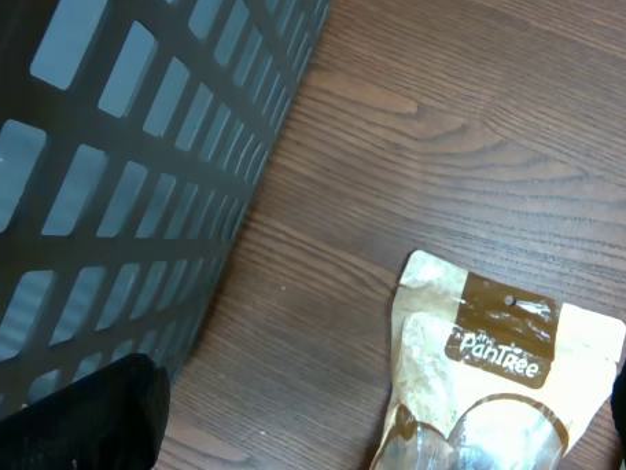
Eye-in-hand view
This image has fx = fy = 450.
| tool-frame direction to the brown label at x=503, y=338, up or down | down |
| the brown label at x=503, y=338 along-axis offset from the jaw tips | 16.6 centimeters |
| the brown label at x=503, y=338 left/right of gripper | right |
